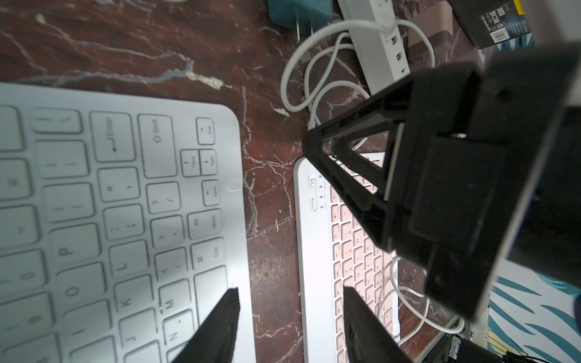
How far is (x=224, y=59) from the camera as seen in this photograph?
0.413 ft

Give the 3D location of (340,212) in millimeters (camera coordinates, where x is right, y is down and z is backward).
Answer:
(47, 28, -187)

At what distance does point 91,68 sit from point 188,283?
0.109 m

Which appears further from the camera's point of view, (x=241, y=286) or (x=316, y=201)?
(x=316, y=201)

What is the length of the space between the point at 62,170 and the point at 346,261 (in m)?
0.198

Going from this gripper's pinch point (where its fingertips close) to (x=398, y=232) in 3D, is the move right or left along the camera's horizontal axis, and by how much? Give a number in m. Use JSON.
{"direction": "right", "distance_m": 0.043}

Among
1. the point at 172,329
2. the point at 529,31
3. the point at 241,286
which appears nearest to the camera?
the point at 172,329

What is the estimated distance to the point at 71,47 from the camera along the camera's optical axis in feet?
0.288

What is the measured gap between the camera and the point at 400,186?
2.92 inches

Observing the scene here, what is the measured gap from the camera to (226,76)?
0.127 meters

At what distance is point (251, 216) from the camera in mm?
140

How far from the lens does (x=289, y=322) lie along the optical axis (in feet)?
0.533

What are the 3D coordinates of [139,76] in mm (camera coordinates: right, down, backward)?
(-75, -49, -102)

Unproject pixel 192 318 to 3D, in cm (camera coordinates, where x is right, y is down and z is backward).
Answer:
(-5.6, 7.4, -11.6)

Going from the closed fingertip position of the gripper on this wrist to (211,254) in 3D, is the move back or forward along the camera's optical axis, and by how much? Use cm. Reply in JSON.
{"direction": "forward", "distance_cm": 2.5}

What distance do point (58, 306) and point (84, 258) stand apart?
19mm

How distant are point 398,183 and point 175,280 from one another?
11.9 centimetres

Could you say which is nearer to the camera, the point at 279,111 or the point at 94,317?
the point at 94,317

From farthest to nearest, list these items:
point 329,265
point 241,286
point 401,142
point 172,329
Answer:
point 329,265 > point 241,286 > point 172,329 > point 401,142

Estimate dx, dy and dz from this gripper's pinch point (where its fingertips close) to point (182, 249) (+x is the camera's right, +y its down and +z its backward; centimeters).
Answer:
(-5.9, -1.5, -1.6)

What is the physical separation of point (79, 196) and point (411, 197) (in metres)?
0.134

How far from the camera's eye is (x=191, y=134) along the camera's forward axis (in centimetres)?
11.2

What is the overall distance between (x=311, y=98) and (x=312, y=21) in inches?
1.87

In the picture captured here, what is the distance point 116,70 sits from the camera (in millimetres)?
97

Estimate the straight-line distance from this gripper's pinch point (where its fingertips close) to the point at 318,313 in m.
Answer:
0.101

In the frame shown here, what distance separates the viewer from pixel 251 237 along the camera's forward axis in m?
0.141

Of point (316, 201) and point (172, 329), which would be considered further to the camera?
point (316, 201)
